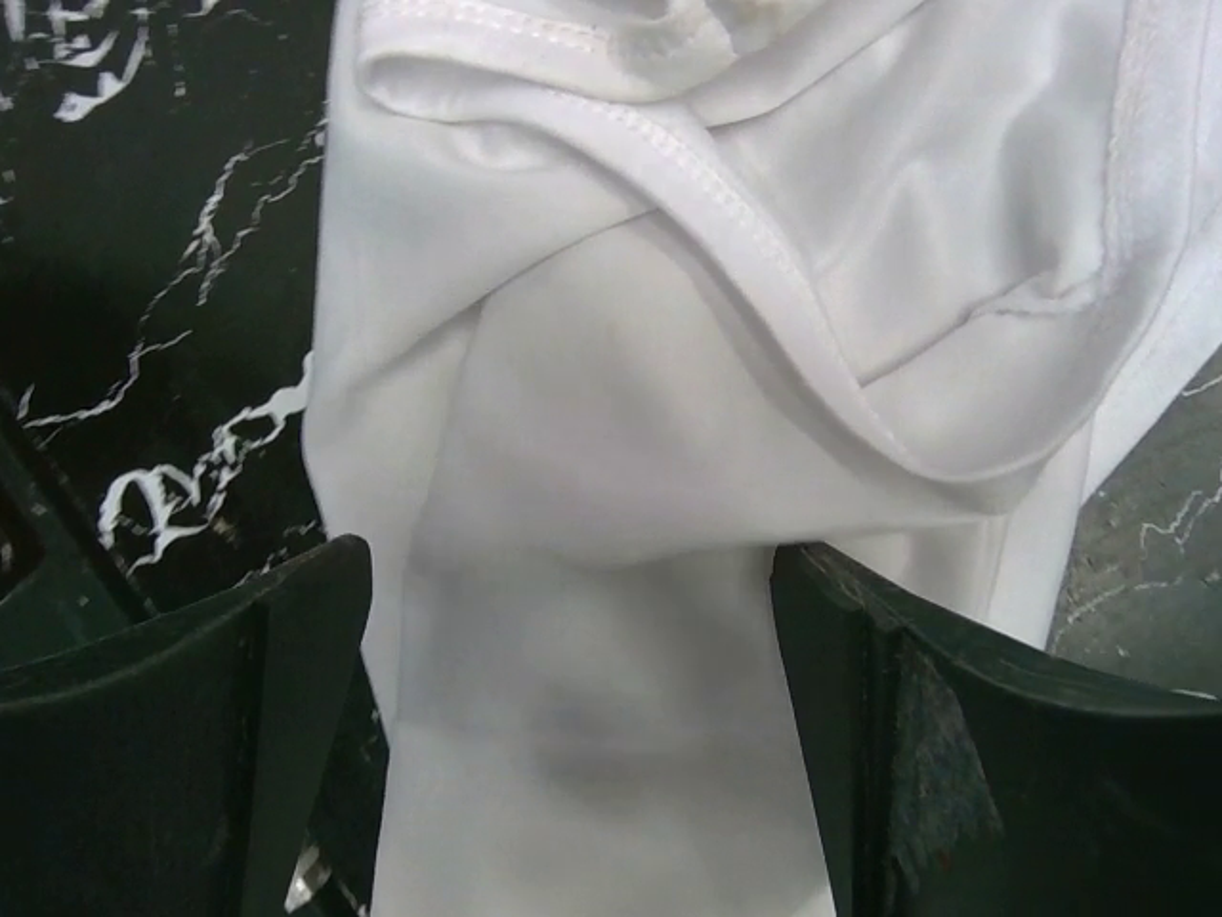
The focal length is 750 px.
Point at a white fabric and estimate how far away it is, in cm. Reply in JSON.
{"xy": [728, 287], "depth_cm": 14.3}
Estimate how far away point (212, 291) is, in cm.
20.5
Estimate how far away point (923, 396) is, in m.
0.146
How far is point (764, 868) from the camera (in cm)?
16.4
